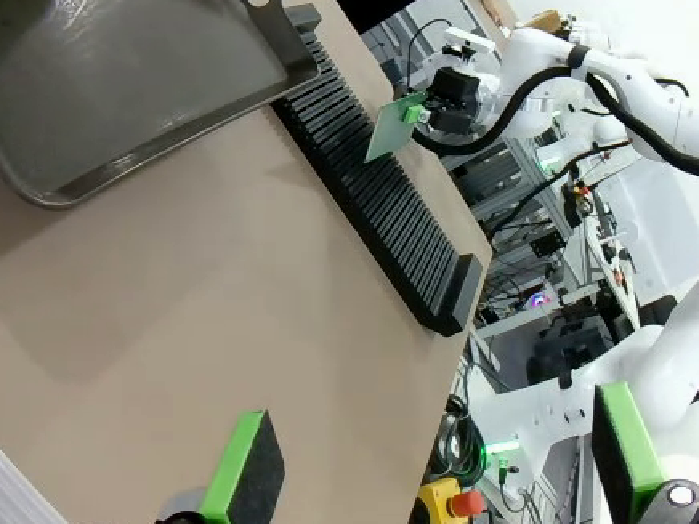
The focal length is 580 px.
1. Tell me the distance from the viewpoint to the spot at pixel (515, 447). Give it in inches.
37.8 inches
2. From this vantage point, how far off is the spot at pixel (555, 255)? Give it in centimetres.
263.8 centimetres
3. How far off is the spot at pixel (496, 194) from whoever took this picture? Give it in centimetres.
253.0 centimetres
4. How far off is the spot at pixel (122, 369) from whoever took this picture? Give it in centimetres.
39.7 centimetres
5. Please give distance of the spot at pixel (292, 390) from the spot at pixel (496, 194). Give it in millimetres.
2162 millimetres
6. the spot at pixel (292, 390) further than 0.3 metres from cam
Yes
